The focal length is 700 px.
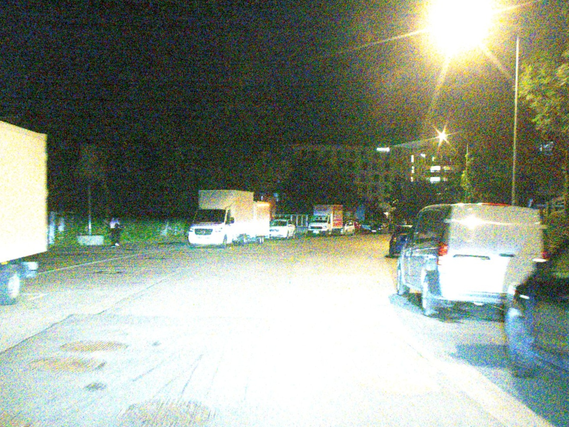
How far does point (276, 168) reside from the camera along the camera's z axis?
56.5 metres

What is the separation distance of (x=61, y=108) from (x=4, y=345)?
97.2 feet

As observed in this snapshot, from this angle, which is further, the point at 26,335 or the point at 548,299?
the point at 26,335

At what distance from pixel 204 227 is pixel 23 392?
3201 cm

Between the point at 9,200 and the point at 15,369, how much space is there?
16.4ft

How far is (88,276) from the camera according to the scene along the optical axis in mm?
20048

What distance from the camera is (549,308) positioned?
6.75 meters

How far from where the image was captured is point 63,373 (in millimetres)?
7150

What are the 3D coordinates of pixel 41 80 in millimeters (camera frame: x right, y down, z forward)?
(-12819, -6680, 36419)

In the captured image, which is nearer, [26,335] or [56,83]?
[26,335]

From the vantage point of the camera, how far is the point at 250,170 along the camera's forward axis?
5463cm

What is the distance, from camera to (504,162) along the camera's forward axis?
1457 inches

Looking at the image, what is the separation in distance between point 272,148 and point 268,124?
2.18 m

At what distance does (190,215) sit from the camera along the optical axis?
43.9 metres

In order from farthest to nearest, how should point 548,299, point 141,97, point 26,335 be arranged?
point 141,97, point 26,335, point 548,299

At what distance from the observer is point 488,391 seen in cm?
690

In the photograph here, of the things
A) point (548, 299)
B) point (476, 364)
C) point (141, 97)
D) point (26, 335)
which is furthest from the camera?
point (141, 97)

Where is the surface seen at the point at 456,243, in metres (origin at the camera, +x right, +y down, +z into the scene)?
(2.81, 0.47, 11.59)

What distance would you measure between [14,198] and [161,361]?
5.58m

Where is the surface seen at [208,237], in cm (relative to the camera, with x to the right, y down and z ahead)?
(-410, 123, 3770)

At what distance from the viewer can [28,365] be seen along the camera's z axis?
7571mm

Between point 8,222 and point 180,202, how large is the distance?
34.0 metres

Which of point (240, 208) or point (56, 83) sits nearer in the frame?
point (56, 83)
